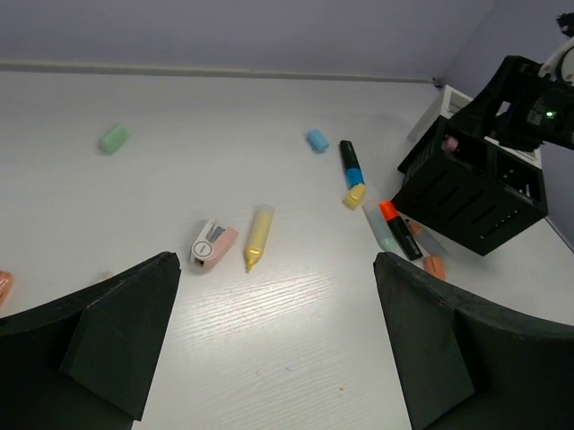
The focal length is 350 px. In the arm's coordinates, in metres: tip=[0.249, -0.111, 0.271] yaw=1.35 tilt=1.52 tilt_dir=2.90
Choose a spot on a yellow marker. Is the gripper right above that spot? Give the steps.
Yellow marker: at (254, 250)
Where the gripper would land: (207, 385)
Gap right in the picture ≈ 0.039 m
Gap up in the picture ≈ 0.160 m
Picture right, in the arm's axes = (cos(yaw), sin(yaw)) = (cos(1.35), sin(1.35)) = (0.219, 0.976)
Picture up, in the arm's axes = (-sin(yaw), cos(yaw)) = (-0.976, 0.219)
Move = gap right · picture right + gap up · picture up = 0.039 · (0.219, 0.976) + 0.160 · (-0.976, 0.219) = (-0.148, 0.073) m
Goal = tip + move = (0.249, -0.111) + (-0.148, 0.073) = (0.101, -0.038) m
Distance to move = √((-0.148)² + 0.073²) = 0.165 m
Lined up (within 0.02 m)? 0.165 ≥ 0.02, so no
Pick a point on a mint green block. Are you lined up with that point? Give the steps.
Mint green block: at (117, 136)
Where the gripper would land: (207, 385)
Gap right in the picture ≈ -0.165 m
Gap up in the picture ≈ 0.304 m
Picture right, in the arm's axes = (cos(yaw), sin(yaw)) = (cos(1.35), sin(1.35)) = (0.219, 0.976)
Picture up, in the arm's axes = (-sin(yaw), cos(yaw)) = (-0.976, 0.219)
Move = gap right · picture right + gap up · picture up = -0.165 · (0.219, 0.976) + 0.304 · (-0.976, 0.219) = (-0.333, -0.094) m
Goal = tip + move = (0.249, -0.111) + (-0.333, -0.094) = (-0.084, -0.205) m
Distance to move = √((-0.333)² + (-0.094)²) = 0.346 m
Lined up (within 0.02 m)? 0.346 ≥ 0.02, so no
